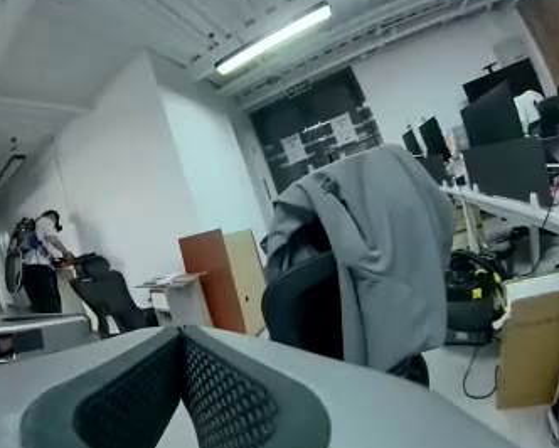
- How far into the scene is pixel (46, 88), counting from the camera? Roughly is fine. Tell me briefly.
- Depth: 1.6 m.
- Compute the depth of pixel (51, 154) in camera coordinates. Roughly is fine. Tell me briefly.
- 2.4 m, roughly.
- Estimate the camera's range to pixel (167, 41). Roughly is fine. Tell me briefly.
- 2.0 m.
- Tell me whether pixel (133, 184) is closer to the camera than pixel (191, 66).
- Yes.
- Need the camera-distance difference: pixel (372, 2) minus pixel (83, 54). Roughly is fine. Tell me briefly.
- Pixel (372, 2) sits 1.1 m further back.
